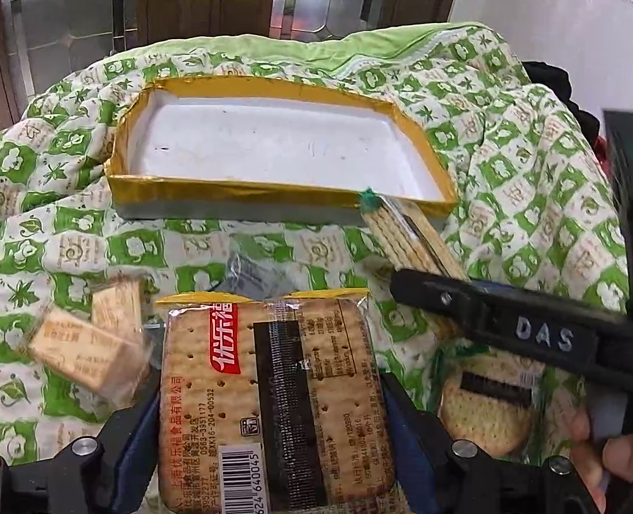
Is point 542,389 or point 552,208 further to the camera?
point 552,208

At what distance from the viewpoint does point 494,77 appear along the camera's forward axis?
1.592 feet

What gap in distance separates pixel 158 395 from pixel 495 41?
26.29 inches

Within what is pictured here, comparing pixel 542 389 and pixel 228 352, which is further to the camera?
pixel 542 389

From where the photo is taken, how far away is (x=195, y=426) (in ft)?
0.282

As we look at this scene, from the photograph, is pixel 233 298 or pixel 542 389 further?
pixel 542 389

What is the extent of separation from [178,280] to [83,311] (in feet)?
0.229

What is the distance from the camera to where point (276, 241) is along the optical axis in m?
0.269

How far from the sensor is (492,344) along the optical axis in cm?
11.1

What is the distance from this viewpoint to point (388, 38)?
0.554 metres

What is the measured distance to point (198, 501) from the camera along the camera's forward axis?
7.2cm

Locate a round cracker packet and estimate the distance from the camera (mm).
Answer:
(486, 409), 203 mm

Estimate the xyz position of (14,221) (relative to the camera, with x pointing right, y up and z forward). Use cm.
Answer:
(-24.9, 3.6, 21.4)

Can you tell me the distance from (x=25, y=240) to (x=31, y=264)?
30 mm

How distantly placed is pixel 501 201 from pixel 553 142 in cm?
9.6

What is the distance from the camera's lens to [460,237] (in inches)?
13.12

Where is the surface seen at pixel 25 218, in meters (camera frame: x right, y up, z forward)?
(-0.241, 0.038, 0.221)

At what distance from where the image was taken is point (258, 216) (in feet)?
0.901
